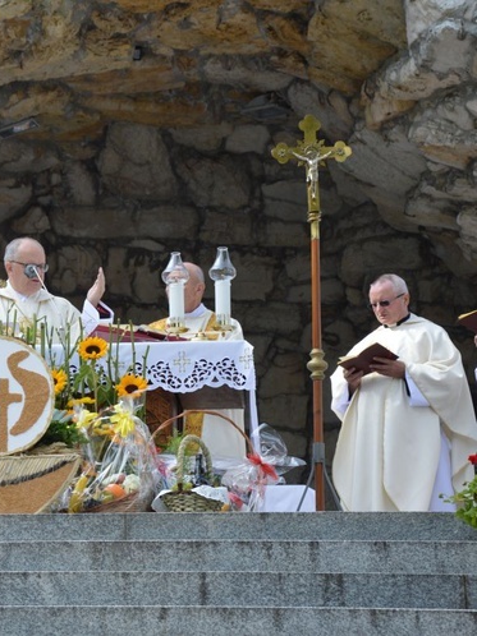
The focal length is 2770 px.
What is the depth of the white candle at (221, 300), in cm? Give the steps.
Endpoints: (223, 280), (223, 325)
True size ≈ 21.9 cm
Size in the image = 325 - 280 = 45 px
Distance = focal length · true size / size in the image = 2770 · 21.9 / 45 = 1348.1 cm
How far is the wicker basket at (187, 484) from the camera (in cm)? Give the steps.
Endpoints: (191, 435), (191, 513)
True size ≈ 31.0 cm
Size in the image = 513 - 435 = 78 px
Distance = focal length · true size / size in the image = 2770 · 31.0 / 78 = 1100.9 cm
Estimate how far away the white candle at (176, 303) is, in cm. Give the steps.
Endpoints: (175, 282), (175, 325)
True size ≈ 20.9 cm
Size in the image = 325 - 282 = 43 px
Distance = focal length · true size / size in the image = 2770 · 20.9 / 43 = 1346.3 cm
